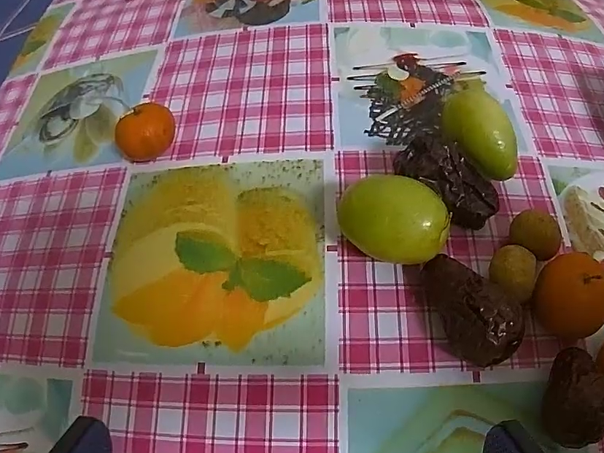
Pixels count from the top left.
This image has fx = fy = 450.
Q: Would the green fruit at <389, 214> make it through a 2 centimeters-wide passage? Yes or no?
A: no
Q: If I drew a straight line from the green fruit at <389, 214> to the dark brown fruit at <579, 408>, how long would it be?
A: roughly 11.3 centimeters
